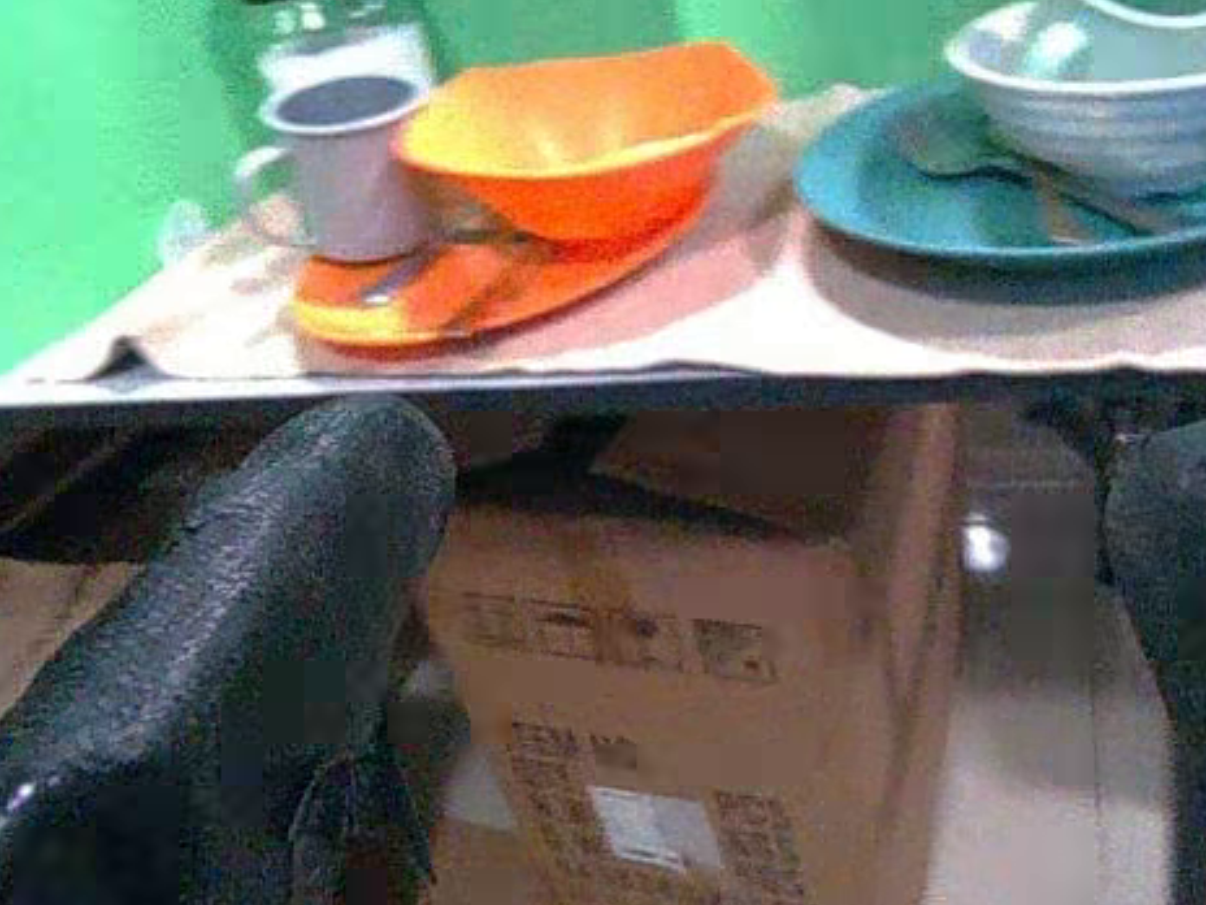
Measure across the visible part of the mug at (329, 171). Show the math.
Physical span ≈ 9.6 cm
Endpoints: (322, 80), (337, 259)
Span in pixels = √((337 - 322)² + (259 - 80)²) = 180 px
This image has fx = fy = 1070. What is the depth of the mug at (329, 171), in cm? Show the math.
Depth = focal length × physical span / span in pixels = 1070 × 9.6 / 180 = 57.1 cm
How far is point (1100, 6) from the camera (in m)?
0.384
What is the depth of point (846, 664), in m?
0.625
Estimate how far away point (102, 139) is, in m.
0.589
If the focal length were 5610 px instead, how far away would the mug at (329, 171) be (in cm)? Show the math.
Depth = focal length × physical span / span in pixels = 5610 × 9.6 / 180 = 299.2 cm
